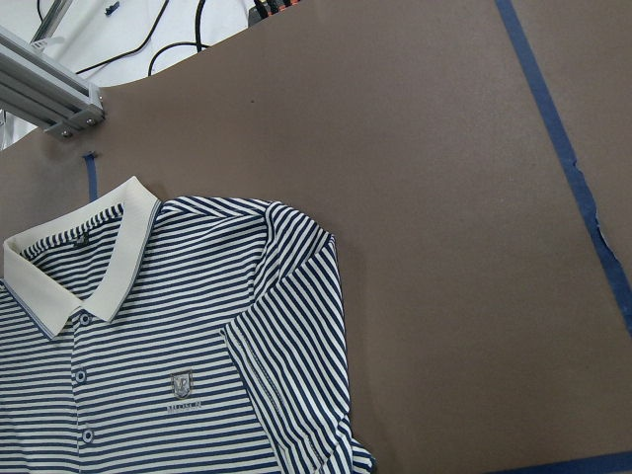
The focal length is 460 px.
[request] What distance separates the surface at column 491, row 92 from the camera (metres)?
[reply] Somewhere near 0.331 m.
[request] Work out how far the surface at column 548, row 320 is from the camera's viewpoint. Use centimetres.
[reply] The surface at column 548, row 320 sits about 28.5 cm away.
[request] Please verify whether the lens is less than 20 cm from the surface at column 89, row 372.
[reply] No
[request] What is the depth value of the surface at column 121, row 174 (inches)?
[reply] About 17.5 in.
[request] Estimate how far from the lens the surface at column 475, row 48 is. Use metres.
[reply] I'd estimate 0.342 m.
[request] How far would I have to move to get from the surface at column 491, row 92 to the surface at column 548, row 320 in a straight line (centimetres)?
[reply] Roughly 16.4 cm in a straight line.
